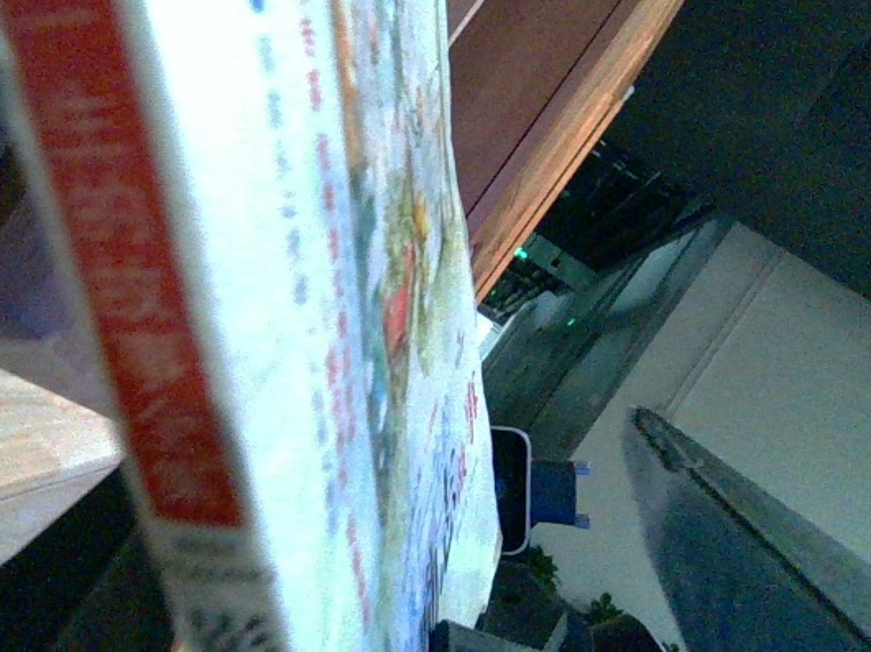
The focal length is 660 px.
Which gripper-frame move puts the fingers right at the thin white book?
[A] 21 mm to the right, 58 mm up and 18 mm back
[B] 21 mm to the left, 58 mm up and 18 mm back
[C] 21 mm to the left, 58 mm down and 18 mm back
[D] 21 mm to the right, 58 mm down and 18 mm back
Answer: B
